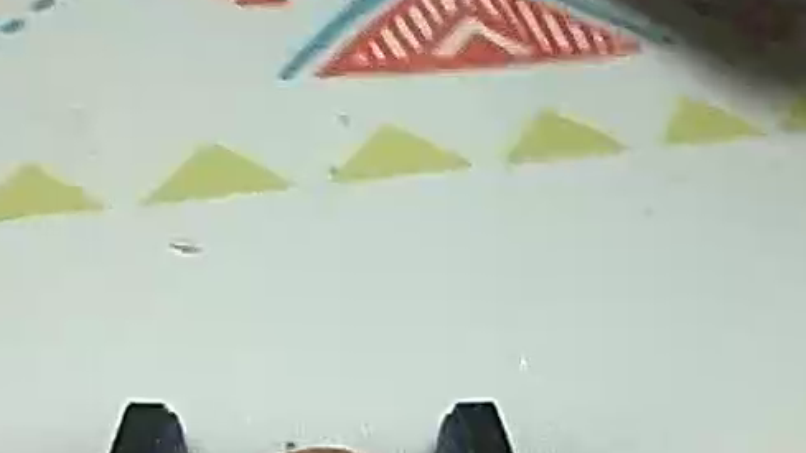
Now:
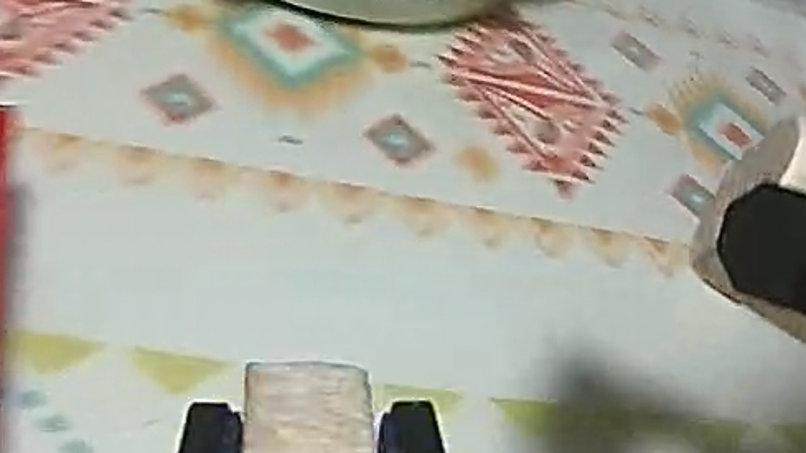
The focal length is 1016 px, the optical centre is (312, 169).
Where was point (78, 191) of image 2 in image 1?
out of view
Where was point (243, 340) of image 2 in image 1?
out of view
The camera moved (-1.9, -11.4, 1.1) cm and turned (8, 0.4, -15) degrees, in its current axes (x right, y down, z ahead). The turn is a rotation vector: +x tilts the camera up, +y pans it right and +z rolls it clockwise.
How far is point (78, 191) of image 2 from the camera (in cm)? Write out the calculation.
Same point in image 1: out of view, so can't triangulate
Estimated depth: about 26.8 cm
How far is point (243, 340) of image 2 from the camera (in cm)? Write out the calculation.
Same point in image 1: out of view, so can't triangulate
Estimated depth: about 24.7 cm
